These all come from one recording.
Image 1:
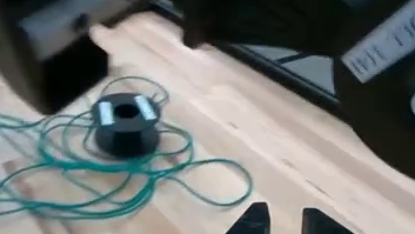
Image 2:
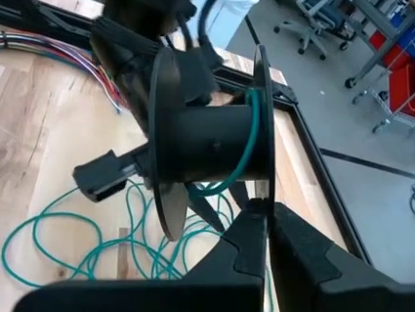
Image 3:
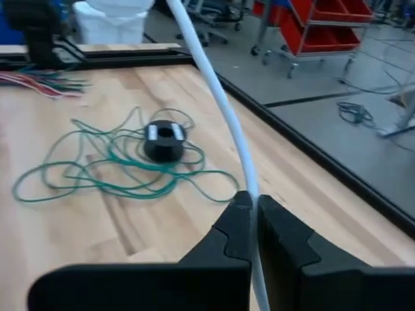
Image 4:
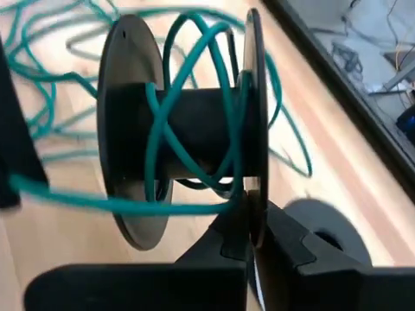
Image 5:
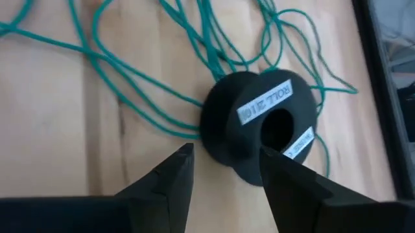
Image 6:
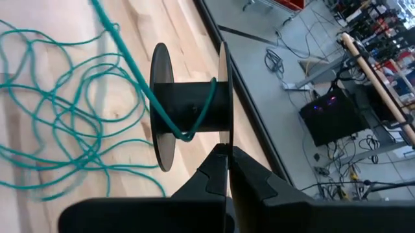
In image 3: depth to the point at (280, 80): 2956 millimetres
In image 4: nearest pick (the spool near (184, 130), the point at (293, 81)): the spool near (184, 130)
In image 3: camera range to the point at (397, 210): 401 millimetres
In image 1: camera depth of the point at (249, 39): 150 millimetres
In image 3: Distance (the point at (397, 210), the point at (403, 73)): 4330 millimetres
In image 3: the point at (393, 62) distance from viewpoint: 4055 millimetres
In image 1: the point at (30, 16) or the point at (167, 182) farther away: the point at (167, 182)
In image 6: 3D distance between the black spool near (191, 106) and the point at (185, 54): 316 millimetres
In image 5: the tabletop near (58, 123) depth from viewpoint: 101 millimetres
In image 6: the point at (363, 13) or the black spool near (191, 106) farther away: the point at (363, 13)
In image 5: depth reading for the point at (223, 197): 141 millimetres
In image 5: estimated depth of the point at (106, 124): 112 millimetres
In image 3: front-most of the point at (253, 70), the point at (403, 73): the point at (253, 70)
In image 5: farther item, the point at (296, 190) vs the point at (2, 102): the point at (2, 102)
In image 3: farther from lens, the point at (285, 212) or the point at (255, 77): the point at (255, 77)
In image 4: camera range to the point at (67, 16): 220 millimetres
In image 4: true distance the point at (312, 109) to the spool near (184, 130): 235 millimetres
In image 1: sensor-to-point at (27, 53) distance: 104 millimetres
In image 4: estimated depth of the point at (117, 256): 142 millimetres
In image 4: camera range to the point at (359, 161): 268 millimetres
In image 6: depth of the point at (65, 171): 208 millimetres
